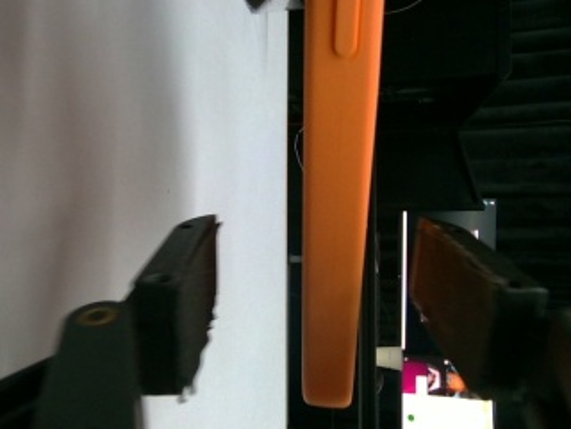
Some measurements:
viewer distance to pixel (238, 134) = 0.299 metres
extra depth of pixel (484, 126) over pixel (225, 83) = 1.724 metres
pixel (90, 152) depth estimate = 0.140 metres
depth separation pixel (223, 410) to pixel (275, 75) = 0.148 metres
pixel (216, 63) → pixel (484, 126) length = 2.071 metres
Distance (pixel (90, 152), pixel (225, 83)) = 0.154 metres
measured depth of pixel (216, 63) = 0.258 metres
